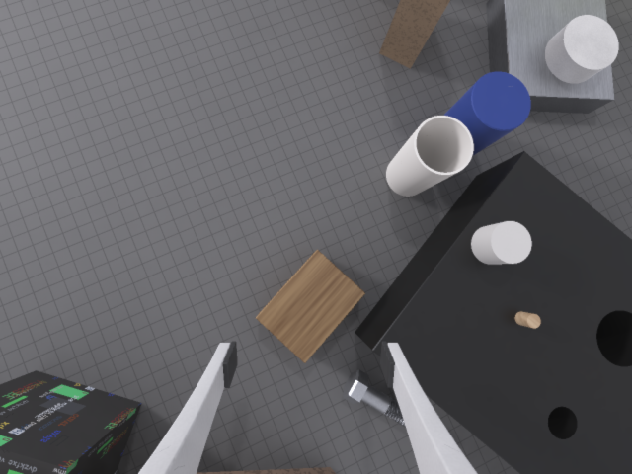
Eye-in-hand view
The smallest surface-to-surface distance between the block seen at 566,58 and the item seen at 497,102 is 1.1in.
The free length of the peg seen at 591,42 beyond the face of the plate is 0.7in.
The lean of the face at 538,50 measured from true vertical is 90°.
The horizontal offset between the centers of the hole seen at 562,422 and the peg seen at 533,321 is 2.4in.
